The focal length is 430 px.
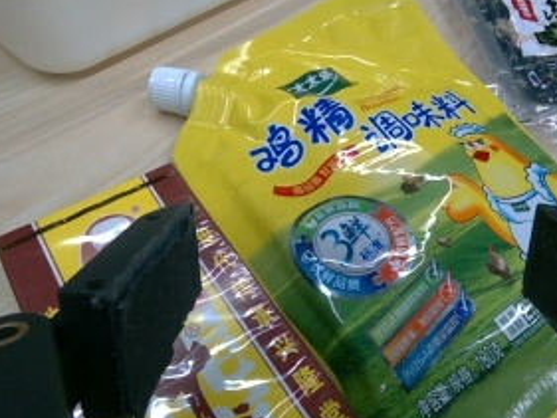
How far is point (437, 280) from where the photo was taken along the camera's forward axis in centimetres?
13.6

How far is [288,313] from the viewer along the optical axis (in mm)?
142

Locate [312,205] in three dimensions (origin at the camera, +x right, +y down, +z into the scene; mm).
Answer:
(13, -1, 160)

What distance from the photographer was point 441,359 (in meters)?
0.124

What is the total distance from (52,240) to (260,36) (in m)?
0.139

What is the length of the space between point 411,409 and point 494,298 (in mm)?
45

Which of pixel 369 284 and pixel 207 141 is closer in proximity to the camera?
pixel 369 284

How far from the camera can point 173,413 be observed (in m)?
0.112

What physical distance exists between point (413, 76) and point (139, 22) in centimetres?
14.1

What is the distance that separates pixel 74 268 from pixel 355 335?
8.7cm

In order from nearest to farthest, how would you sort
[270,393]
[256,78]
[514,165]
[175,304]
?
[175,304]
[270,393]
[514,165]
[256,78]

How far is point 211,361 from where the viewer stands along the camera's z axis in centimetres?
11.9

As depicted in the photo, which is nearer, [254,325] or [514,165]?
[254,325]

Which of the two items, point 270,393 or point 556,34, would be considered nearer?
point 270,393

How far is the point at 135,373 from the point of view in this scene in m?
0.070

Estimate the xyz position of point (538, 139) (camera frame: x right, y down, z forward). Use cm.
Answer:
(13.4, -3.6, 20.7)

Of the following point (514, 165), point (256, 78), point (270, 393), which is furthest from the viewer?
point (256, 78)

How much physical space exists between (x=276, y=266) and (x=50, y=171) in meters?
0.107

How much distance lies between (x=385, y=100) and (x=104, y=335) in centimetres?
15.9

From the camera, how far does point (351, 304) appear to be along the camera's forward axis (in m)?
0.135

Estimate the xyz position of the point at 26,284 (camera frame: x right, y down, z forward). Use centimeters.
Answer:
(-7.2, 2.2, 13.2)

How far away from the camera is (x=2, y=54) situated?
0.230m

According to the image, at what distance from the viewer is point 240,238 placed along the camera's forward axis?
160 mm
